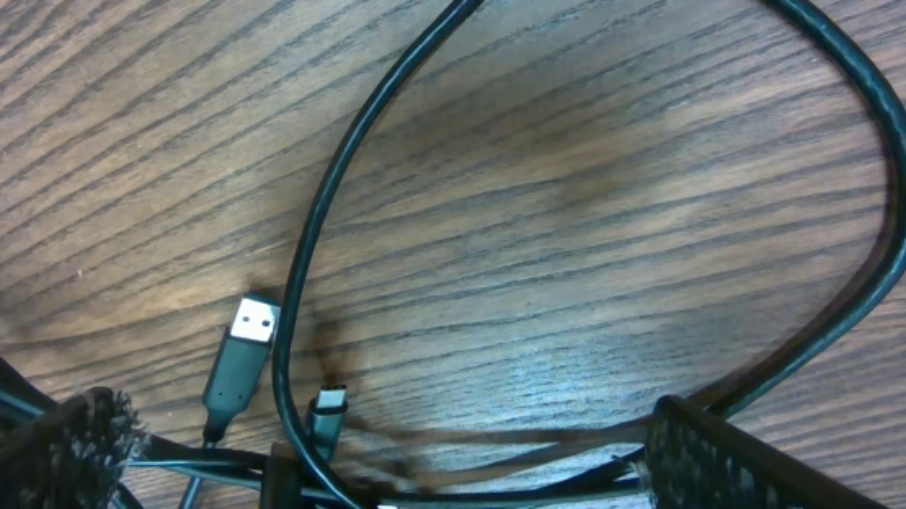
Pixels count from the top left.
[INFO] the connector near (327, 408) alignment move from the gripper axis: 0.8 inches to the left; 1.8 inches down
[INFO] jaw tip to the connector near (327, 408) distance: 2.8 inches
